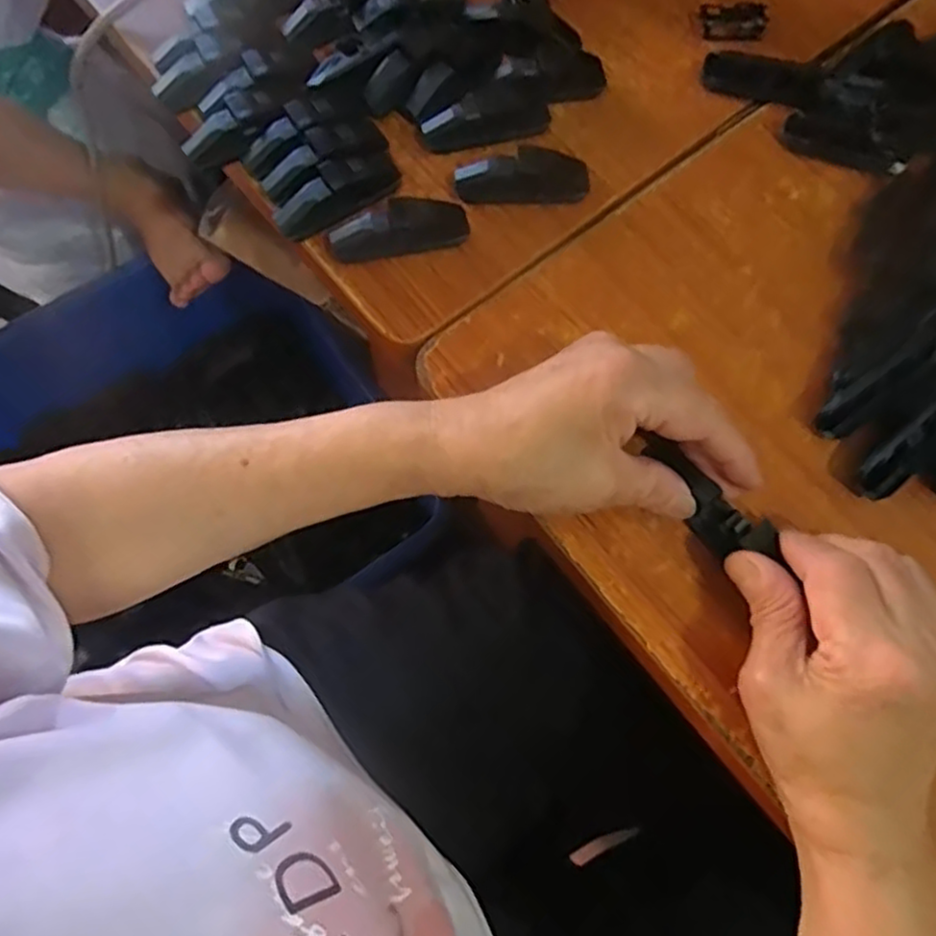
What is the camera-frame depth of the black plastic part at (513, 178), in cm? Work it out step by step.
Opposite edges: (453, 174), (588, 174)
Actual span parallel to the image plane ≈ 7.4 cm
Span in the image = 588 - 453 = 135 px
Focal length ≈ 710 px
Depth = focal length × actual span / span in the image = 710 × 7.4 / 135 = 38.9 cm
